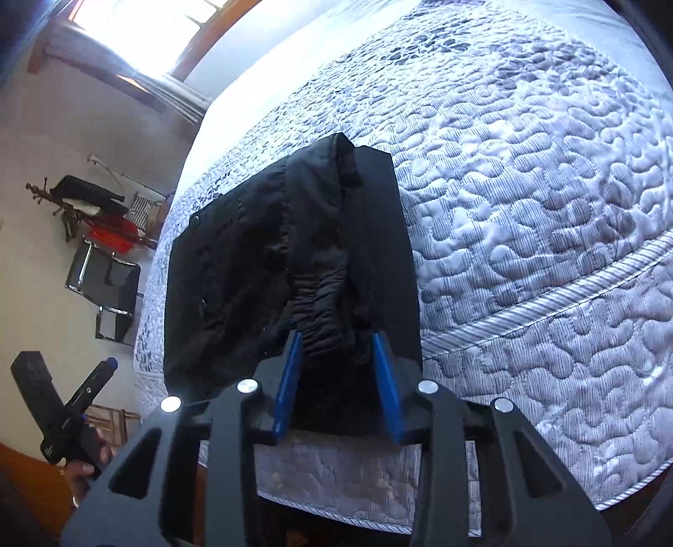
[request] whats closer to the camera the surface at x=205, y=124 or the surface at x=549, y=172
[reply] the surface at x=549, y=172
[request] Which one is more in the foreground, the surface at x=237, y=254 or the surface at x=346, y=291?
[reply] the surface at x=346, y=291
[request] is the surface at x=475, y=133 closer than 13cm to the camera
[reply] nope
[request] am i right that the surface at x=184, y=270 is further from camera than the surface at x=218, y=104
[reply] nope
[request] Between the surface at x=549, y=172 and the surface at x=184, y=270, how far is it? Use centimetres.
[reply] 34.3cm
